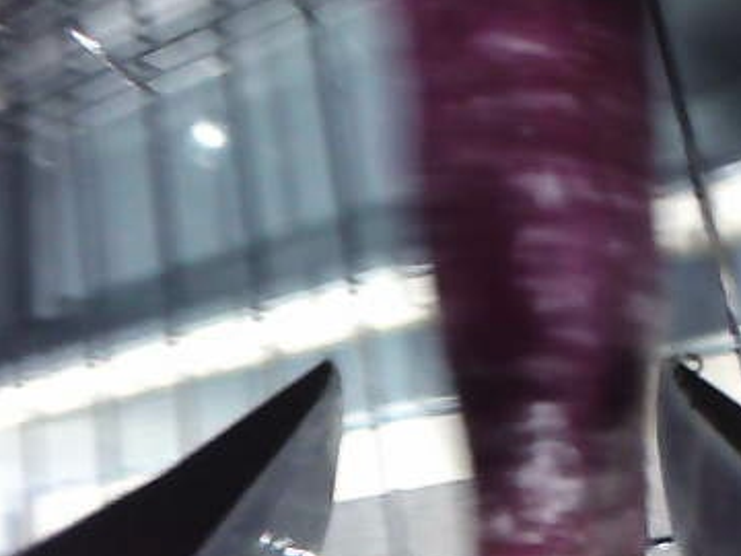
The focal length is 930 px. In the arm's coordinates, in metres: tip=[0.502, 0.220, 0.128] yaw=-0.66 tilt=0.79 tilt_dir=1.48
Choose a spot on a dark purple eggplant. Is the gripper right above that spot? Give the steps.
Dark purple eggplant: at (519, 231)
Where the gripper would land: (505, 384)
Gap right in the image: about 0.010 m
Gap up in the image: about 0.018 m
Image right, in the arm's axes = (cos(yaw), sin(yaw)) = (cos(-0.66), sin(-0.66)) = (0.790, -0.613)
Image up, in the arm's axes = (-sin(yaw), cos(yaw)) = (0.613, 0.790)
Move = gap right * image right + gap up * image up = 0.010 * (0.790, -0.613) + 0.018 * (0.613, 0.790) = (0.019, 0.008) m
Goal = tip + move = (0.502, 0.220) + (0.019, 0.008) = (0.521, 0.228) m
Length of the move = sqrt(0.019^2 + 0.008^2) = 0.021 m
Lined up (within 0.02 m)? 0.021 >= 0.02, so no
